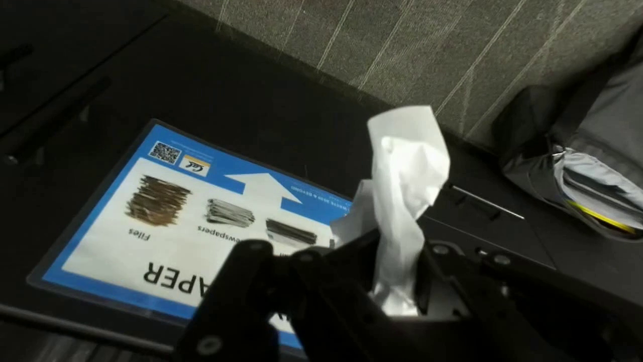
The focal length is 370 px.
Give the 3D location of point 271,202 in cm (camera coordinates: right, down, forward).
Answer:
(-6.0, 2.2, 42.1)

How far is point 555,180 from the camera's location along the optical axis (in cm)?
73.2

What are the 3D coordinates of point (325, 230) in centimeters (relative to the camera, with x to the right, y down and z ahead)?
(0.2, 5.4, 42.8)

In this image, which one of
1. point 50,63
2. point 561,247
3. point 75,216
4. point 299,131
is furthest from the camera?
point 561,247

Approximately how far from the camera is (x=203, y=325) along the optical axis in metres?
0.09

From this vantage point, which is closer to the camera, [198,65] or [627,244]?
[198,65]

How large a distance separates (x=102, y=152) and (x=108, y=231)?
0.324 ft

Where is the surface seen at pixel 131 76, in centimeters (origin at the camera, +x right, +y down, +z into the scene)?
(-24.6, -13.7, 47.3)

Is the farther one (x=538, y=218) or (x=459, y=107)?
(x=459, y=107)

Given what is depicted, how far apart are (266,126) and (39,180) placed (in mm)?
288

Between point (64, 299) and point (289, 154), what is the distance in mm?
311

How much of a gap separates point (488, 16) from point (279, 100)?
47.6cm

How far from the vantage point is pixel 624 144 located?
76.9 cm

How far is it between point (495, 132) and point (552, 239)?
0.29 metres

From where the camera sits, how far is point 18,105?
0.36m

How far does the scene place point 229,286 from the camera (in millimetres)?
104

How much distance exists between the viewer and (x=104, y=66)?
1.519ft

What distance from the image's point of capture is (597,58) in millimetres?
800

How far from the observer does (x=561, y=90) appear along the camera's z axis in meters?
0.81

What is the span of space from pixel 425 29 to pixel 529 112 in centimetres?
28.2

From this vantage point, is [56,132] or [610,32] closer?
[56,132]

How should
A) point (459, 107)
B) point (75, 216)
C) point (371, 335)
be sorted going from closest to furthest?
point (371, 335), point (75, 216), point (459, 107)

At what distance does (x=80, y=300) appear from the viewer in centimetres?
25.9
